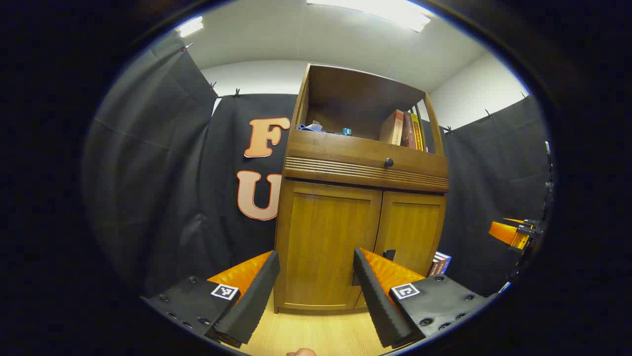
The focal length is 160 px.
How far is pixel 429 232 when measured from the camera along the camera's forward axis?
404mm

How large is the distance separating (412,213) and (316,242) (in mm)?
299

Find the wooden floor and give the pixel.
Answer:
[316, 332]

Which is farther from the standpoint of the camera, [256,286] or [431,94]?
[431,94]

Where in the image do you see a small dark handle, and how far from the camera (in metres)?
[388, 255], 0.369 metres

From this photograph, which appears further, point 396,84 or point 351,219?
point 396,84

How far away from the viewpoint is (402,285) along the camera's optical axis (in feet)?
0.216

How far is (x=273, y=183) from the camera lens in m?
0.893

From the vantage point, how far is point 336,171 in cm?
41.1

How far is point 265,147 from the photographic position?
3.006ft

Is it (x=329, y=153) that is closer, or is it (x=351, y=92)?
(x=329, y=153)

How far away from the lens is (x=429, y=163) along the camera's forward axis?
430 millimetres

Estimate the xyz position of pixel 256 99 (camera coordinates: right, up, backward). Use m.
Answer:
(-0.456, 0.706, -1.006)

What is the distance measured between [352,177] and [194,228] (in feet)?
2.995

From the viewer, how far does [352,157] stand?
1.380 ft

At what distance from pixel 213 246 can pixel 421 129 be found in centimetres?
141.3

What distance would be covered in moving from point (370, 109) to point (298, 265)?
36.70 inches

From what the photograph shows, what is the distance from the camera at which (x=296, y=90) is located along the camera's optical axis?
1.075 m

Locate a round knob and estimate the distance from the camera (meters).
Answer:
(388, 162), 0.407 meters

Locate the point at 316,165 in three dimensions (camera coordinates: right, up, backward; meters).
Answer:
(0.002, 0.044, -0.411)
